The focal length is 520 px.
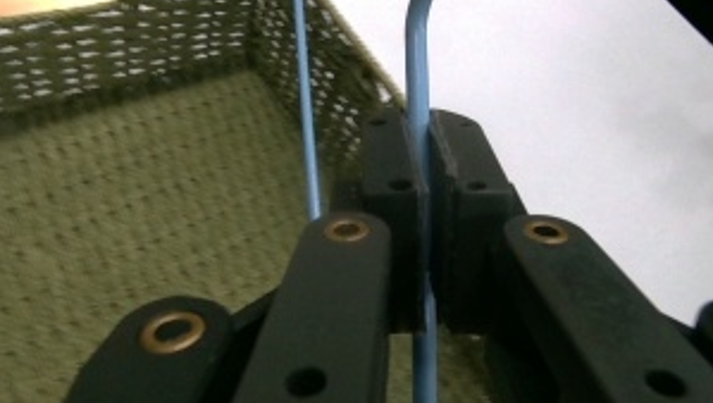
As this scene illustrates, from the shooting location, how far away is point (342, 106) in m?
0.324

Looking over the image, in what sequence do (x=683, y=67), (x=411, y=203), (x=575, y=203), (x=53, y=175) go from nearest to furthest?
1. (x=411, y=203)
2. (x=53, y=175)
3. (x=575, y=203)
4. (x=683, y=67)

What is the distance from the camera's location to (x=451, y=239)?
89mm

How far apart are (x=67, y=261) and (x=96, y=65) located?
0.411ft

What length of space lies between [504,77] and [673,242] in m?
0.218

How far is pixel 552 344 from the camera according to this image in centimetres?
6.3

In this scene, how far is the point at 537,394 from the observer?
0.243 ft

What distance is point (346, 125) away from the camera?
0.327 meters

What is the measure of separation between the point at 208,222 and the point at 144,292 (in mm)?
56

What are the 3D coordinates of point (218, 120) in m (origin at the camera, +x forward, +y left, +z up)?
(0.366, 0.096, 0.056)

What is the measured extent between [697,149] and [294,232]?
18.18 inches

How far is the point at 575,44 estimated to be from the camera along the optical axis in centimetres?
56.7

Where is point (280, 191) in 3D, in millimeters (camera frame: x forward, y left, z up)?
(353, 51, 6)

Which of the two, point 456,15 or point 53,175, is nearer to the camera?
point 53,175

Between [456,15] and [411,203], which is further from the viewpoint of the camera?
[456,15]

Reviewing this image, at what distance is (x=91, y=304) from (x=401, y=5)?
1.234 feet

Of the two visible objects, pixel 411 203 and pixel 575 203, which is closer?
pixel 411 203

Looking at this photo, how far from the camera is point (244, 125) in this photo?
371mm

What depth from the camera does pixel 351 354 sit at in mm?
56

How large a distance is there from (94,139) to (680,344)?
1.132 feet

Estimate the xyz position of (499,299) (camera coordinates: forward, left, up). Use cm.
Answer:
(8.5, -2.4, -1.6)

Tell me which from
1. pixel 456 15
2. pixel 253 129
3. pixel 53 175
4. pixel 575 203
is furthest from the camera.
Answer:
pixel 456 15

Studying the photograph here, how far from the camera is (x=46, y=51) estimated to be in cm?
30.8
